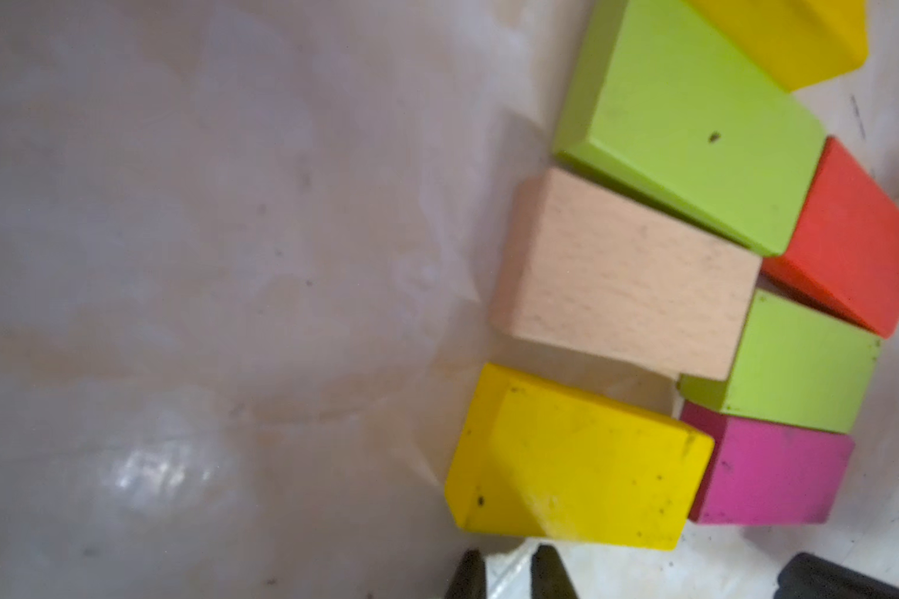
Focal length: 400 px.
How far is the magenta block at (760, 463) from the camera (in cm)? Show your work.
Real size ≈ 2.9 cm
Endpoints: (747, 525), (769, 422)
Apparent size = √((769 - 747)² + (525 - 422)²) = 105 px
Depth = focal length × real size / apparent size = 400 × 2.9 / 105 = 11.0 cm
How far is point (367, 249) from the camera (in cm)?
7.5
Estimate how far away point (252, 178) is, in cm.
6.6
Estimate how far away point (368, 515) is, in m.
0.085
